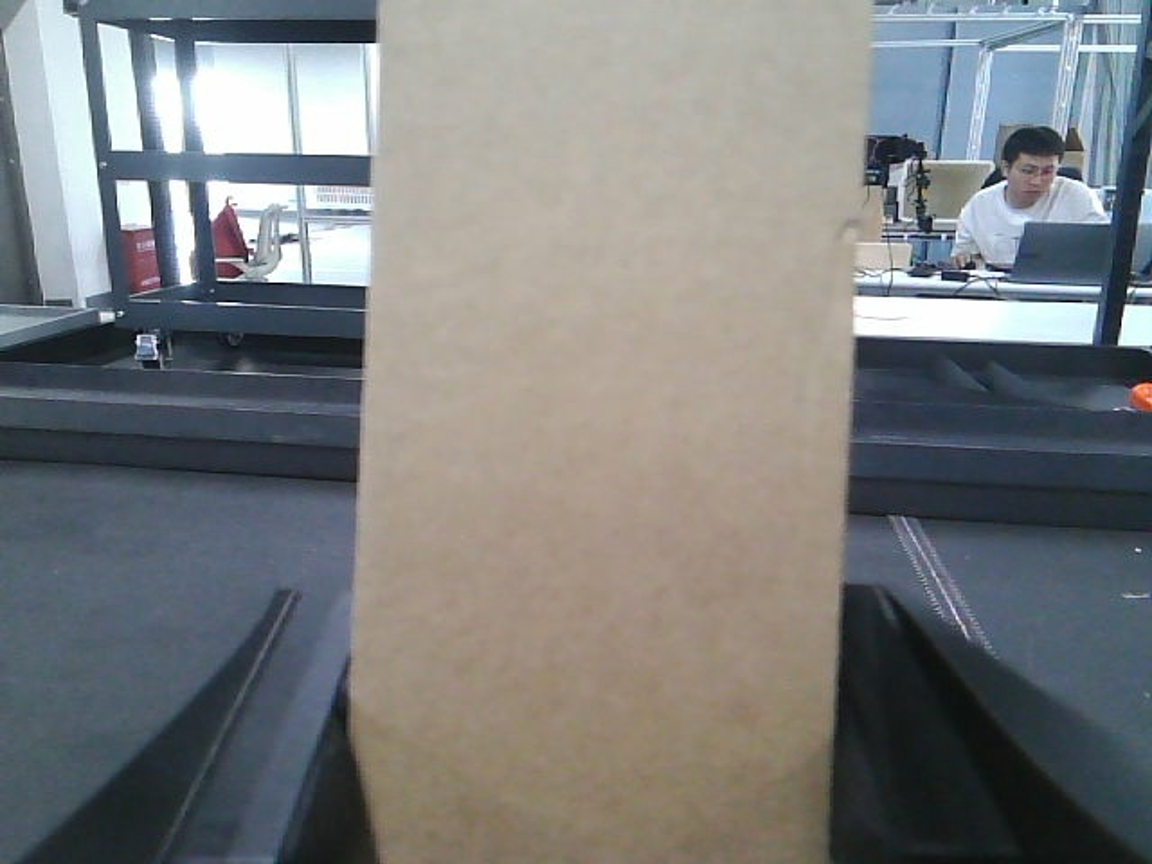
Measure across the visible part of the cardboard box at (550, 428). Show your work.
True size ≈ 5.0 cm
Edges: (362, 420), (849, 442)
Size in the image = √((849 − 362)² + (442 − 420)²) = 487 px
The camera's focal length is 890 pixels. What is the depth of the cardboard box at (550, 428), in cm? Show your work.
Distance = focal length × true size ÷ size in the image = 890 × 5.0 ÷ 487 = 9.1 cm
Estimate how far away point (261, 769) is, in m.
0.078
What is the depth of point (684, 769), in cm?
9.1
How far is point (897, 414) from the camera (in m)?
1.043
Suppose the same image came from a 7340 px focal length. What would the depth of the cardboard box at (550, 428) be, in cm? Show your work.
Distance = focal length × true size ÷ size in the image = 7340 × 5.0 ÷ 487 = 75.4 cm
